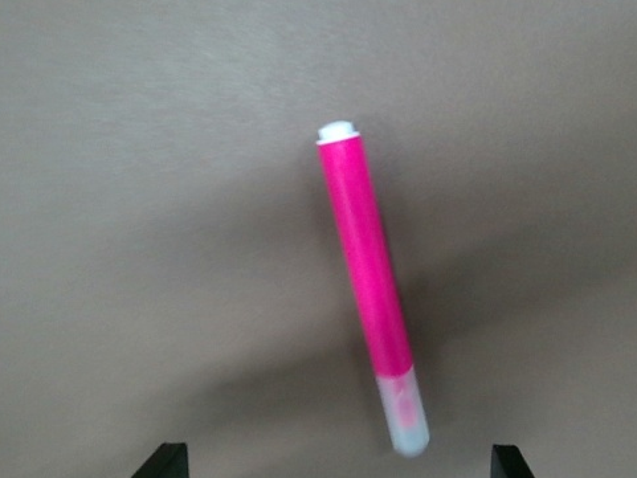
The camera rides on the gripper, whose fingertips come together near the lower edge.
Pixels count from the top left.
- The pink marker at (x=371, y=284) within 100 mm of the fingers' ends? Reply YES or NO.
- YES.
